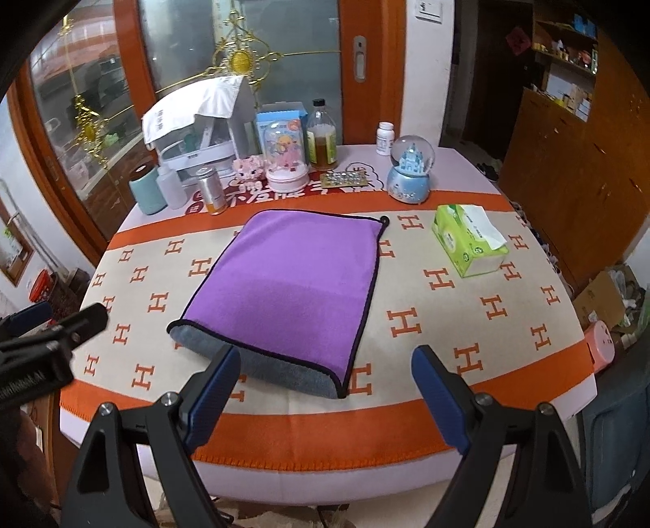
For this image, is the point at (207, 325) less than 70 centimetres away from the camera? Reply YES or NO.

YES

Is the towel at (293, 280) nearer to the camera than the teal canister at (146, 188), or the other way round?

the towel

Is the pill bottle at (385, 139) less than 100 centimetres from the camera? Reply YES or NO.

YES

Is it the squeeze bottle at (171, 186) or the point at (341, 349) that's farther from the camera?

the squeeze bottle at (171, 186)

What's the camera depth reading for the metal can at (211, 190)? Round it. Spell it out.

fifty centimetres

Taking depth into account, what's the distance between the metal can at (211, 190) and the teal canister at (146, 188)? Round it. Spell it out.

twenty-four centimetres

